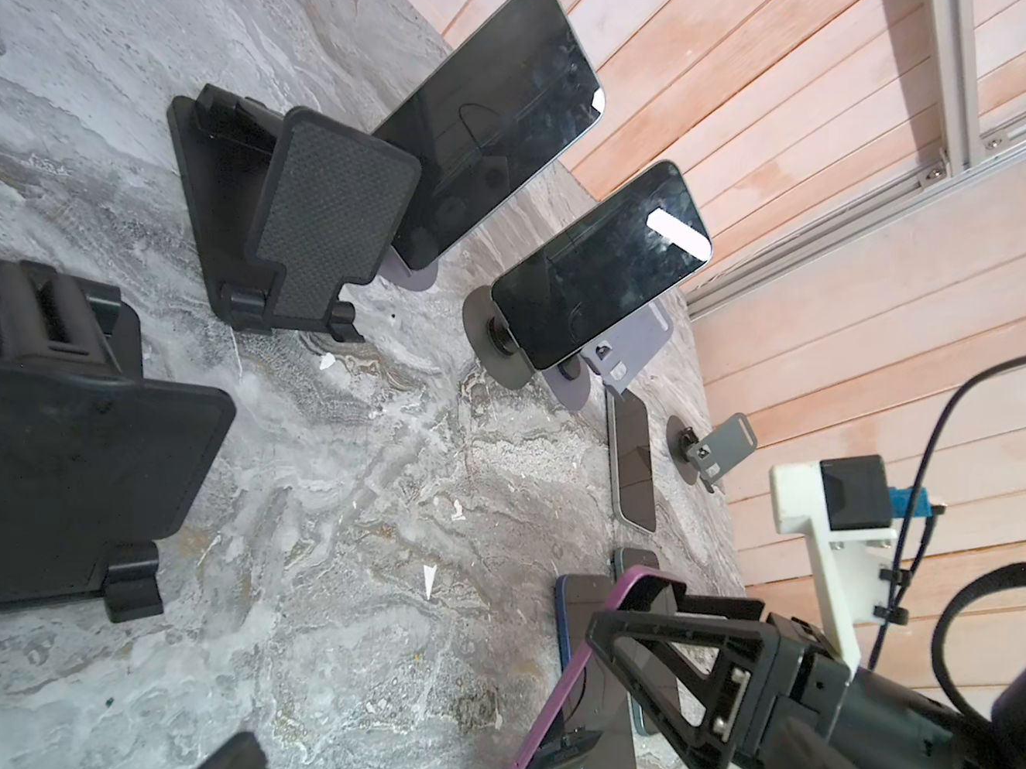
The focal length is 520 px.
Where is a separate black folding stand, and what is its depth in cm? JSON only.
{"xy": [37, 457], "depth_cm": 13.2}
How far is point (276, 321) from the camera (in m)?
0.268
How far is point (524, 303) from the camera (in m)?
0.370
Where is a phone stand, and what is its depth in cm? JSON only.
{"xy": [708, 454], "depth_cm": 62.6}
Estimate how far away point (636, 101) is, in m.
0.602
